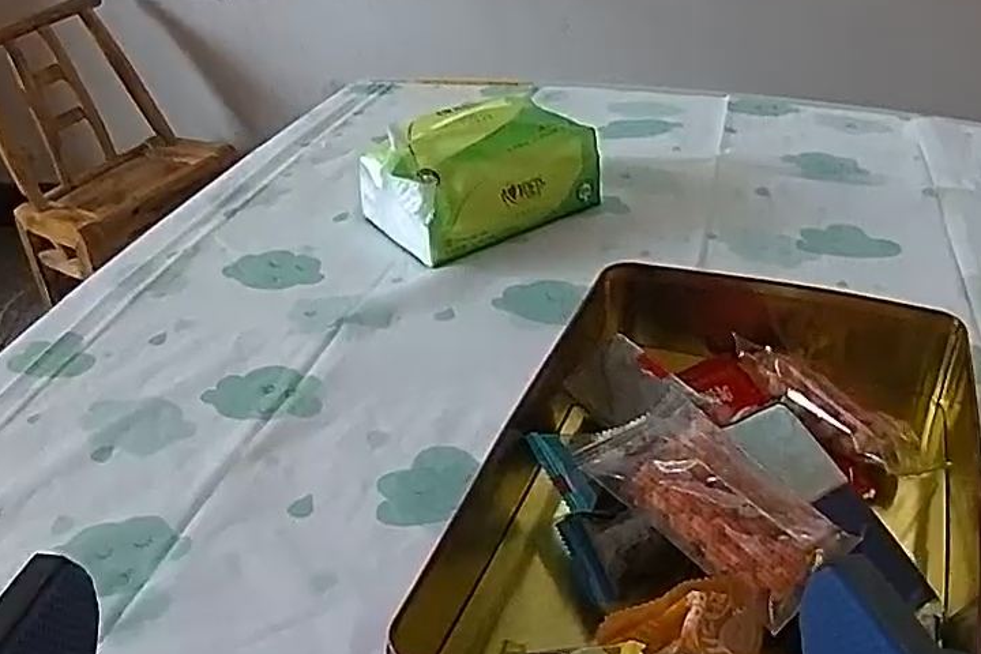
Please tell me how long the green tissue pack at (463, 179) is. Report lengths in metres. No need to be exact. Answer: 0.16 m
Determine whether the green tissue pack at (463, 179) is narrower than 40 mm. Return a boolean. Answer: false
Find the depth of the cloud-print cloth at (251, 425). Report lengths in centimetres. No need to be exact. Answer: 40 cm
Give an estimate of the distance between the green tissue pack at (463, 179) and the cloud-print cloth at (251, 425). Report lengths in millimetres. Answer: 201 mm
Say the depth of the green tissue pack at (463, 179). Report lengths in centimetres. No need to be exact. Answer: 50 cm
